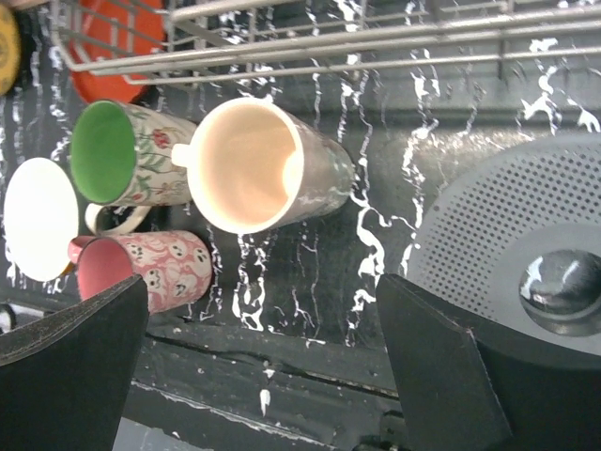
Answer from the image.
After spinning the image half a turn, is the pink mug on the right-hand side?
yes
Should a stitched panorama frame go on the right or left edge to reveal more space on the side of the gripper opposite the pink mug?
right
